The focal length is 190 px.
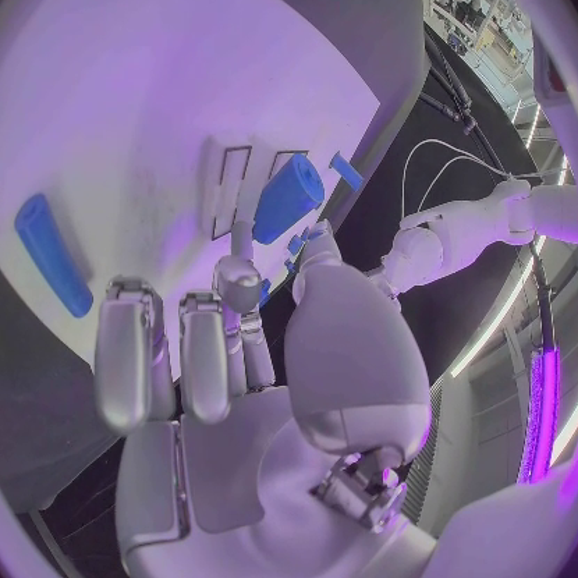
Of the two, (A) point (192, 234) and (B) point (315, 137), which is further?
(B) point (315, 137)

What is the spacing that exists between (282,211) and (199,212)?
0.055 metres

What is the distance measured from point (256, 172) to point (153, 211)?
66 mm

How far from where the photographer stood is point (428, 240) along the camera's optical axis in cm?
26.6

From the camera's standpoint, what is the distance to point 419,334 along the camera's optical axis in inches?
35.48

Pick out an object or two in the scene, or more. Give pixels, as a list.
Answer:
- long blue bar (52, 255)

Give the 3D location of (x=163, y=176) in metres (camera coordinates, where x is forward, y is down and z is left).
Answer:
(0.070, -0.043, 0.059)

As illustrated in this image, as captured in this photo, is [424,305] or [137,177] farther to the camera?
[424,305]

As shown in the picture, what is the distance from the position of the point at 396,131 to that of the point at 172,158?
65.3 cm

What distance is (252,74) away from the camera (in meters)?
0.068

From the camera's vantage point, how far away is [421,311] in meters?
0.863

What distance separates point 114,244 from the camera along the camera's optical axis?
0.219 ft

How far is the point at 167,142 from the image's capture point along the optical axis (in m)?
0.061

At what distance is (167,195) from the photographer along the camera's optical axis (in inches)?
3.12

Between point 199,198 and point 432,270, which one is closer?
point 199,198

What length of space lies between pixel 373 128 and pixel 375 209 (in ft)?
1.402

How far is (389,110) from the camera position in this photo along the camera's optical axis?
27.3cm

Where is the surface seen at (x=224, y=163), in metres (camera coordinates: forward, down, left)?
(0.085, -0.052, 0.033)
